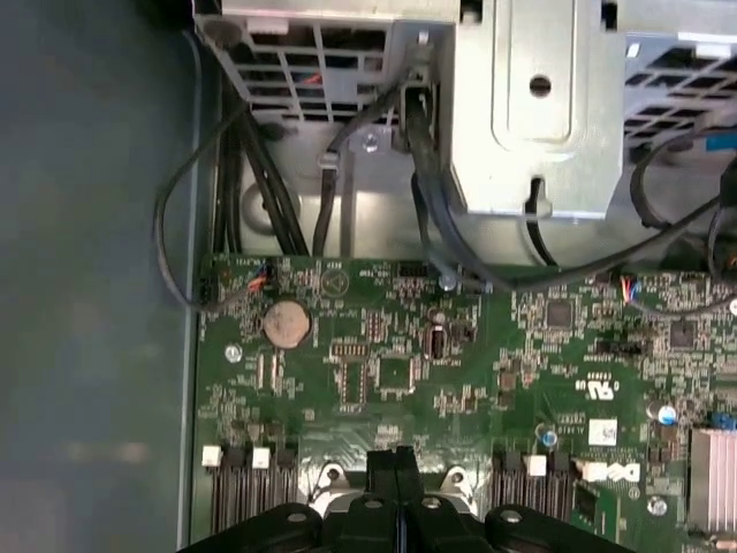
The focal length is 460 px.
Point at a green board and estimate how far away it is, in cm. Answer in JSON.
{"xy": [462, 375], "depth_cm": 20.6}
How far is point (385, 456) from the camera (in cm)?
14.9
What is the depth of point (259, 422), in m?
0.202
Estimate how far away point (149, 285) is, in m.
0.160
